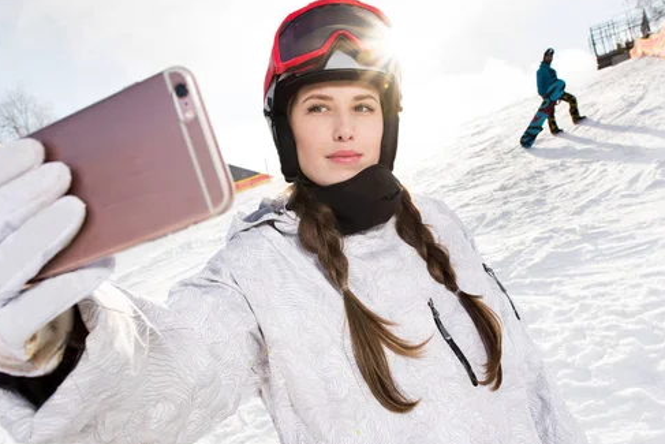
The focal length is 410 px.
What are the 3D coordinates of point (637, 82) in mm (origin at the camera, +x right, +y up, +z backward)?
(8881, 4064, -12054)

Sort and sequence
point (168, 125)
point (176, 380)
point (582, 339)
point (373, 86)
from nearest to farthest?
point (168, 125) → point (176, 380) → point (373, 86) → point (582, 339)

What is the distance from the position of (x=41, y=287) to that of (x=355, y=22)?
5.91ft

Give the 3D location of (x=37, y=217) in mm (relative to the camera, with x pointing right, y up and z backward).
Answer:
(-501, 7, -706)

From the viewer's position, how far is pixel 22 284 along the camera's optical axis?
702mm

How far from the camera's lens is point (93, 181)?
2.44 feet

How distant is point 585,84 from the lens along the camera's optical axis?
630 inches

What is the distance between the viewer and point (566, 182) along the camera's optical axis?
758 cm

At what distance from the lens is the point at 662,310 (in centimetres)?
356

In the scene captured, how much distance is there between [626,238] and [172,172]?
19.1 ft

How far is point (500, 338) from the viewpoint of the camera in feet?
4.71

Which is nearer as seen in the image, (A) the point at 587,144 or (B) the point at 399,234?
(B) the point at 399,234

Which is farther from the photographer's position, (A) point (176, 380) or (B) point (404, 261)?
(B) point (404, 261)

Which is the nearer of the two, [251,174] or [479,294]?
[479,294]

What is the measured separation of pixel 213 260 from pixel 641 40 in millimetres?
25110

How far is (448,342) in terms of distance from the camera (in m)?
1.34

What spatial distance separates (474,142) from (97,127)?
547 inches

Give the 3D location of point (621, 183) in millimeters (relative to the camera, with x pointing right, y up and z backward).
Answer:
(4650, 615, -6632)

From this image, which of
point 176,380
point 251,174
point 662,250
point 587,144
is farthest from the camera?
point 251,174

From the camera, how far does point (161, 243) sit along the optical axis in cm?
1097

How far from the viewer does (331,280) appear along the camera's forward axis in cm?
132

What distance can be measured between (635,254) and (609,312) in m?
1.28

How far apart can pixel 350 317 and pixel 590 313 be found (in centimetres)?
357
